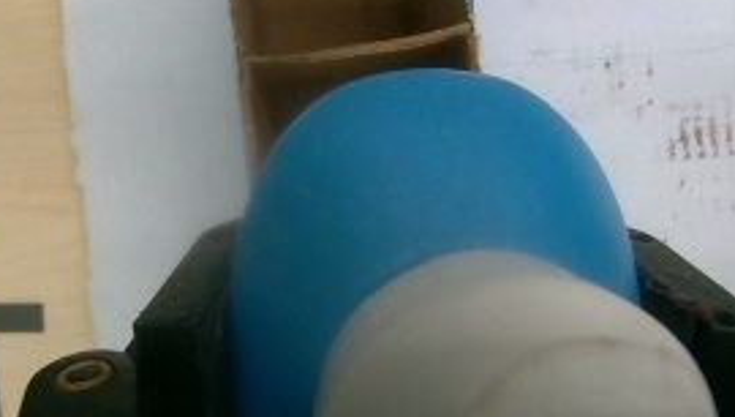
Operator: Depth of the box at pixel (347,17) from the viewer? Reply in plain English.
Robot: Around 398 mm.
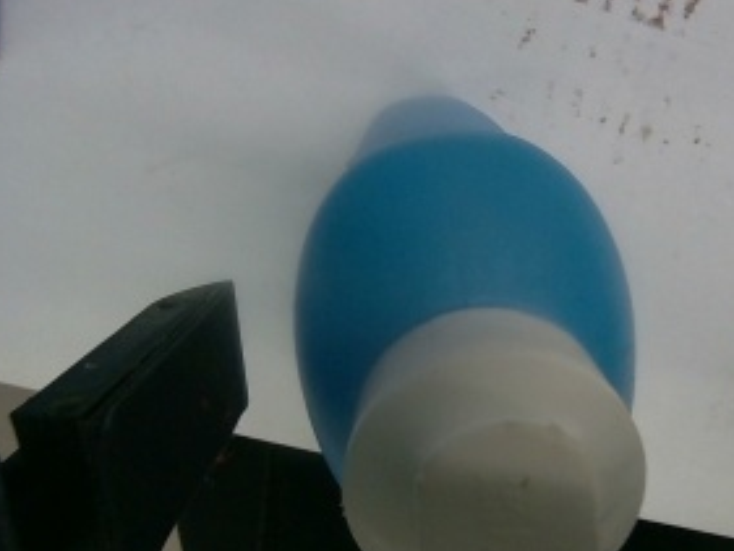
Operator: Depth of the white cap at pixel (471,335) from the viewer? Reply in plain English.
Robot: Around 63 mm.
